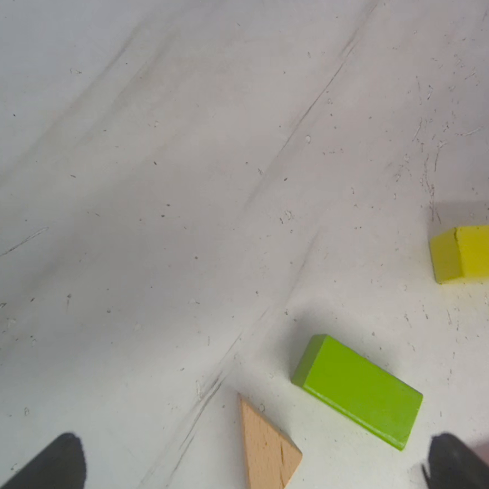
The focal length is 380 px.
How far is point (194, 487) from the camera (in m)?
0.203
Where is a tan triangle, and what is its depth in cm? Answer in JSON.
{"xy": [271, 455], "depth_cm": 18.4}
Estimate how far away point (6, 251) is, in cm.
21.8
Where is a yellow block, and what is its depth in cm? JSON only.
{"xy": [483, 251], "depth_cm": 22.5}
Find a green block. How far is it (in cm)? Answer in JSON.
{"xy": [334, 374], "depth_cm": 19.7}
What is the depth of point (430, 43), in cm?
29.3
